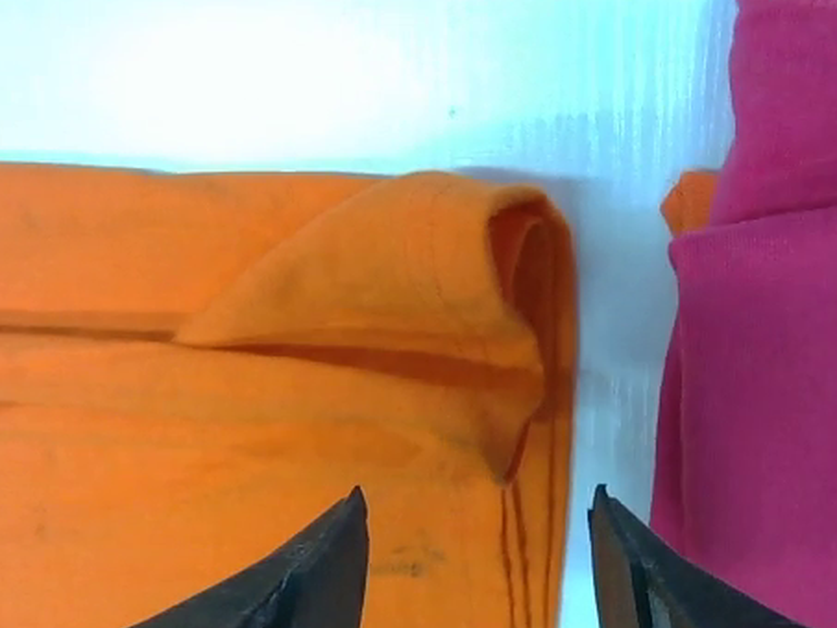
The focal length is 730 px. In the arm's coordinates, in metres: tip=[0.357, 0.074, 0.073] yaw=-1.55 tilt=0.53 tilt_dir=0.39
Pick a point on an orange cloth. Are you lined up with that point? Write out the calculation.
Orange cloth: pixel (163, 364)
Going straight down, the gripper lands at: (522, 425)
Gap right in the image ≈ -0.109 m
Gap up in the image ≈ 0.010 m
Image right, in the arm's axes = (cos(yaw), sin(yaw)) = (cos(-1.55), sin(-1.55)) = (0.021, -1.000)
Image up, in the arm's axes = (-sin(yaw), cos(yaw)) = (1.000, 0.021)
Move = gap right · image right + gap up · image up = -0.109 · (0.021, -1.000) + 0.010 · (1.000, 0.021) = (0.008, 0.109) m
Target = tip + move = (0.357, 0.074) + (0.008, 0.109) = (0.365, 0.183) m
Length of the move = √(0.008² + 0.109²) = 0.109 m
Lined up (within 0.02 m)? 0.109 ≥ 0.02, so no
